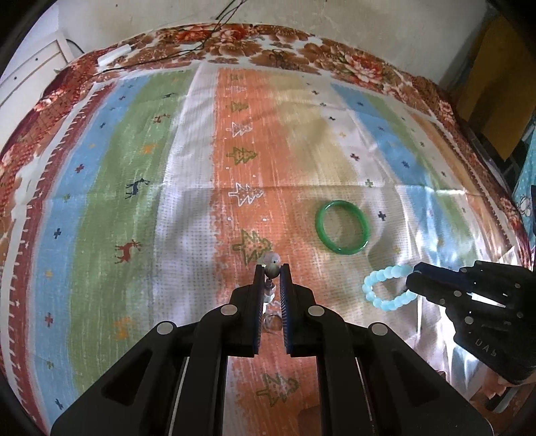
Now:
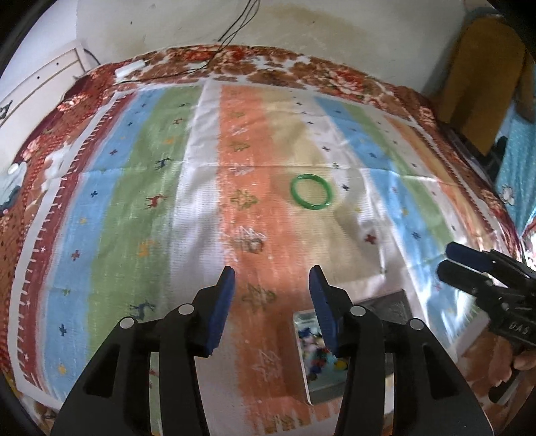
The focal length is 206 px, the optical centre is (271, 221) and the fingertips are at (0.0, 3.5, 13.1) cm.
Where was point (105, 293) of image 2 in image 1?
[89, 377]
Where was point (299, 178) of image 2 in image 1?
[326, 206]
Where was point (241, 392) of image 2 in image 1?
out of view
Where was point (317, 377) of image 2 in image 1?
out of view
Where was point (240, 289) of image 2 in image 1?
[254, 382]
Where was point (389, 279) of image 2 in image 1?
[423, 337]
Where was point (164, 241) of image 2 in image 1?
[145, 321]
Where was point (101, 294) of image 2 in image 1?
[85, 377]
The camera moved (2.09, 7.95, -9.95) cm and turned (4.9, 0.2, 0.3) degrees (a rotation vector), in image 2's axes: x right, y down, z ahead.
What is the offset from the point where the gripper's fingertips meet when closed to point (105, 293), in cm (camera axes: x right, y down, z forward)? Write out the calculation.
Match in image 1: (89, 377)
Lens distortion: too large to triangulate
Estimated depth ~ 18.4 cm
Right of the camera ~ -21.0 cm
Down from the camera ~ 9.0 cm
From the fingertips = (right, down, depth) - fingertips = (-21.0, 9.0, 18.4) - (0.0, 3.5, 13.1) = (-21.0, 5.5, 5.3) cm
Between the fingers? no
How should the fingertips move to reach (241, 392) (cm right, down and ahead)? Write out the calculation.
Match in image 1: out of view, so can't triangulate
Estimated depth ~ 16.1 cm
Right of the camera ~ -3.2 cm
Down from the camera ~ 18.0 cm
From the fingertips = (right, down, depth) - fingertips = (-3.2, 18.0, 16.1) - (0.0, 3.5, 13.1) = (-3.2, 14.5, 3.0) cm
Between the fingers? no
